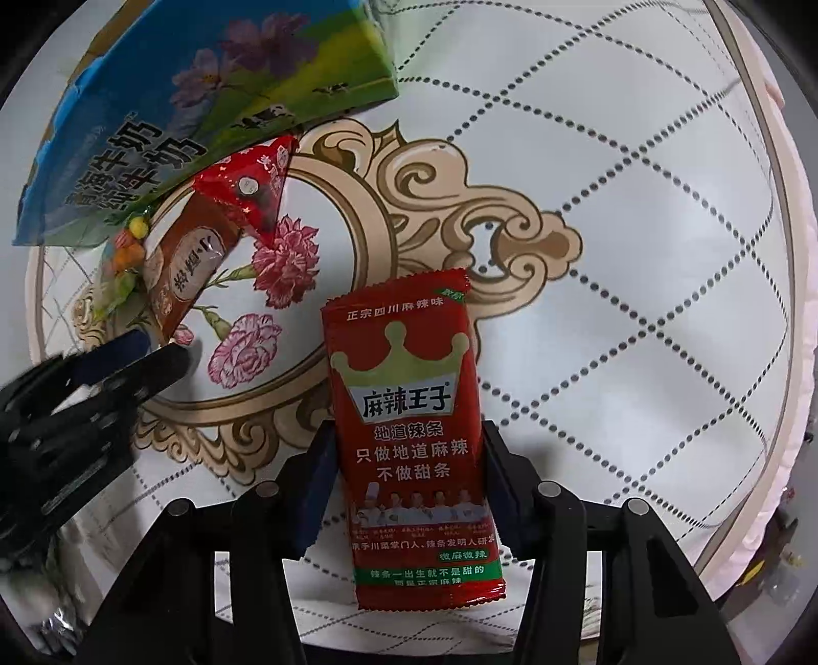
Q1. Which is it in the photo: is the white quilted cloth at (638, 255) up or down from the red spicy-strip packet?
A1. up

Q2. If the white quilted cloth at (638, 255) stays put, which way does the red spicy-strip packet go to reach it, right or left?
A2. right

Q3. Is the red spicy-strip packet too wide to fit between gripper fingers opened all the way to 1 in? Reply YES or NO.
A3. YES

